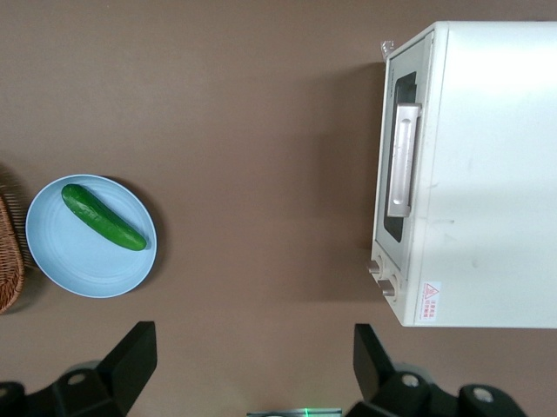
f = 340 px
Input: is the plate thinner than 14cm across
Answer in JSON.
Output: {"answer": false}
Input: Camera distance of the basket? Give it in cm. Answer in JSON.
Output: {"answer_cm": 60.4}
